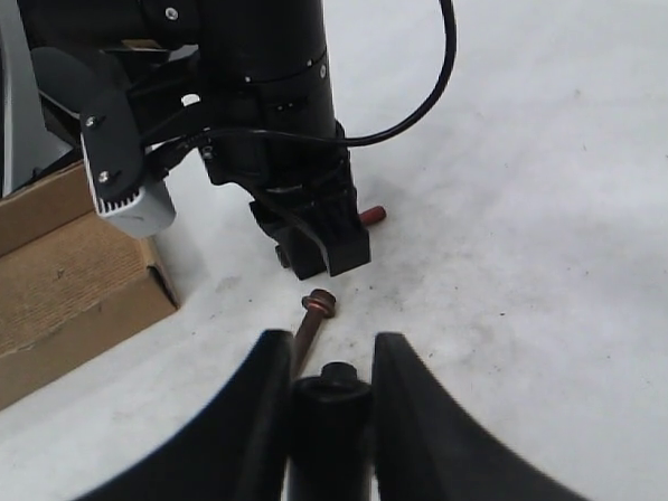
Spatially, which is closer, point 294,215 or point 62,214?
point 294,215

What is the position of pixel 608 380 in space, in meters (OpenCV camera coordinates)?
(0.122, 0.058, 0.252)

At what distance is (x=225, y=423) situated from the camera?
0.080 metres

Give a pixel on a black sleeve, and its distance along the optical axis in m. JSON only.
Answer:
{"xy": [328, 412], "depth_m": 0.106}

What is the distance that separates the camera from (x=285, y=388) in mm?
101

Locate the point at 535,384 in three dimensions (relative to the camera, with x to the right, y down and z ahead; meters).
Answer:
(0.092, 0.061, 0.259)

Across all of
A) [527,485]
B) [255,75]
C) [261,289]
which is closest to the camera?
[527,485]

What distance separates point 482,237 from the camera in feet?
1.066

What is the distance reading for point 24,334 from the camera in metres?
0.362

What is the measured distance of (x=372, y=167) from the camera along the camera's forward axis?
39.4 centimetres

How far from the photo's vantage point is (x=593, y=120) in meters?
0.370

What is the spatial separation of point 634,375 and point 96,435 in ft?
0.869

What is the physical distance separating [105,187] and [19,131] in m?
0.565

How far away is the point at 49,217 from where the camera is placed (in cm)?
42.9

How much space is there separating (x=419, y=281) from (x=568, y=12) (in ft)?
1.016

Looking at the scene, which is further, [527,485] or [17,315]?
[17,315]

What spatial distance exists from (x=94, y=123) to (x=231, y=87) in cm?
6.6

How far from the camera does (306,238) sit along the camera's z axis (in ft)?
1.005
